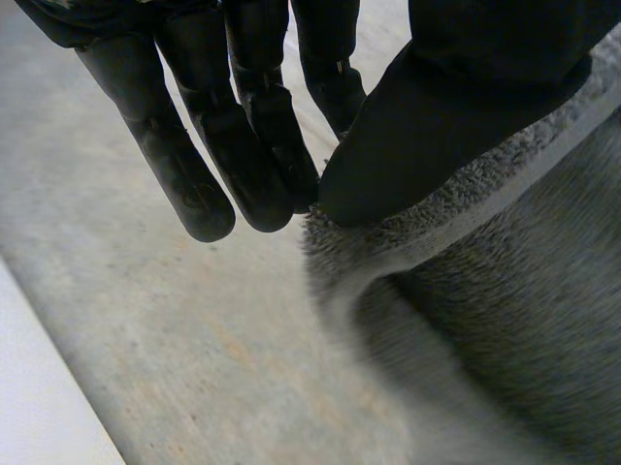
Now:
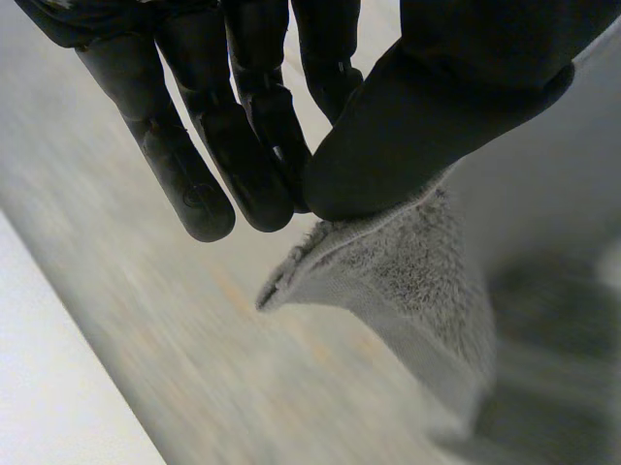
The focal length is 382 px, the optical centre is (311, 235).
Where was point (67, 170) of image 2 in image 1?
[69, 228]
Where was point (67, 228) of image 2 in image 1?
[69, 287]
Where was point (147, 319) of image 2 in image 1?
[149, 376]
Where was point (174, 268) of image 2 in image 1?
[174, 323]
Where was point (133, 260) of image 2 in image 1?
[134, 316]
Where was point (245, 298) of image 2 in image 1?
[245, 352]
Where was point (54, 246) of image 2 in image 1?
[57, 306]
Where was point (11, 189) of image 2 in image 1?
[16, 251]
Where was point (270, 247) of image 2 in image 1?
[269, 297]
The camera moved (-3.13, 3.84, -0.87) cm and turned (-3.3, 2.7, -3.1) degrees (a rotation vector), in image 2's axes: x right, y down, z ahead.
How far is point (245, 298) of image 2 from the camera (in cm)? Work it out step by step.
Match in image 1: (245, 352)
Lens distortion: small
Without the rotation = (245, 352) rotated by (3.3, -2.7, 3.1) degrees = (222, 325)
Shift in y = 325 - 298 = 27 px
Pixels from centre = 325 - 235 = 90 px
Depth = (focal length · move down - pixels from centre · move ahead) / shift = (382 · 3.84 - 90 · (-0.87)) / 27 = (1466.88 - (-78.3)) / 27 = 1545.18 / 27 = 57.2 cm
